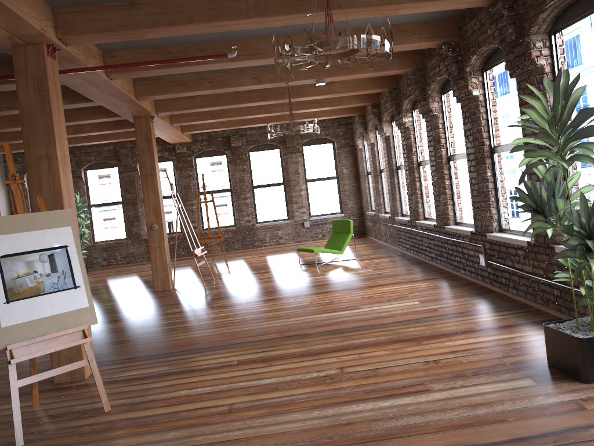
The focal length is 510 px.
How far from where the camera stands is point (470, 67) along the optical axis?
624 cm

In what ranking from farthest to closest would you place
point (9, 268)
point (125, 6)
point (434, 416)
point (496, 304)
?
point (496, 304)
point (125, 6)
point (9, 268)
point (434, 416)

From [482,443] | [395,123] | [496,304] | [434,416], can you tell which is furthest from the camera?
[395,123]

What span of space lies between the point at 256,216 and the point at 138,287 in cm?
491

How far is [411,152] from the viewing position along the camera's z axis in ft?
30.4

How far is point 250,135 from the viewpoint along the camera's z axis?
13.9 m

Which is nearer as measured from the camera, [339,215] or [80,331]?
[80,331]

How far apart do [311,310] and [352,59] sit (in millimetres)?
3473

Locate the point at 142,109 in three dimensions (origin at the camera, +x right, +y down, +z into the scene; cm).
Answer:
(-250, -145, 833)

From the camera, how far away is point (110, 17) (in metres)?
4.68

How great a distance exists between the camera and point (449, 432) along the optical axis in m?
2.98

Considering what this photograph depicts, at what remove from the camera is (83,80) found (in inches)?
240

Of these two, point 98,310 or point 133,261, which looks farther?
point 133,261

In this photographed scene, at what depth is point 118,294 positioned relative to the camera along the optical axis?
9.25 meters

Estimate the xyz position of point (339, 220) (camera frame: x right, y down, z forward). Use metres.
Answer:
(0.86, 0.44, 10.36)

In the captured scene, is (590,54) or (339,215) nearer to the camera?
(590,54)

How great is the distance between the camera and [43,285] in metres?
3.87

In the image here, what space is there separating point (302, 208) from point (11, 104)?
8.08m

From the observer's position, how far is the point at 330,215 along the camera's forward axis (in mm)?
14143

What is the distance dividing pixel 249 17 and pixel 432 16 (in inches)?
102

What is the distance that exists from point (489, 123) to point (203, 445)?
4918 millimetres

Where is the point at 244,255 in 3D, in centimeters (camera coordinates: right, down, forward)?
(-133, 142, 1307)

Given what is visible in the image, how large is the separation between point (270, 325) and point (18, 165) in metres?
10.7
